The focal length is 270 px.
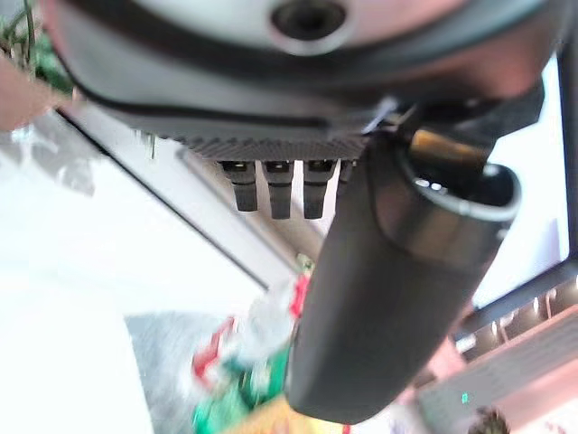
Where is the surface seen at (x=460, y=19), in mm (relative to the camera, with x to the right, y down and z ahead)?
(23, -31, 40)

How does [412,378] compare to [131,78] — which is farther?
[412,378]

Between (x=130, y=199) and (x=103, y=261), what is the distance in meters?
0.390

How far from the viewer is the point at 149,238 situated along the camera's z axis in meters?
1.135

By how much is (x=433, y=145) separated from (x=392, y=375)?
74 mm

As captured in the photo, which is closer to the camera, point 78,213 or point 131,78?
point 131,78

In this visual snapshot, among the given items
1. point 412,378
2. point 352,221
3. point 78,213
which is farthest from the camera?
point 78,213

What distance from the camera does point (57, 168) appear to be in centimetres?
94.2

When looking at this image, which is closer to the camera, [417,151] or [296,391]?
[417,151]

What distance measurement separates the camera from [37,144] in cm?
92.7

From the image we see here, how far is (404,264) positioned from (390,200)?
0.016 meters

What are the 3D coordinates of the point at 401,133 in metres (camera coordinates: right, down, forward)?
(0.022, -0.022, 0.061)

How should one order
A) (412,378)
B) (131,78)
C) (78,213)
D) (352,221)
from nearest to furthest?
(131,78) < (352,221) < (412,378) < (78,213)

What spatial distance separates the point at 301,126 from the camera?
0.200 feet

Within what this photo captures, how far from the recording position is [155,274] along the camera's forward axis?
104.7cm

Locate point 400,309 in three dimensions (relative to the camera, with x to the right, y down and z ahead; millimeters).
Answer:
(26, 21, 73)

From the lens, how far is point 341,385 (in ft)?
0.323

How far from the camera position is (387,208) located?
6.1 centimetres

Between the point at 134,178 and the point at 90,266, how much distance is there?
578 millimetres

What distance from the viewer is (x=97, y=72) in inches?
1.91

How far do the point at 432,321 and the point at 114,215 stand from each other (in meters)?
1.232

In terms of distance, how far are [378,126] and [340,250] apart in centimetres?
3.4

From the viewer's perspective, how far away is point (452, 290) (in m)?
0.067
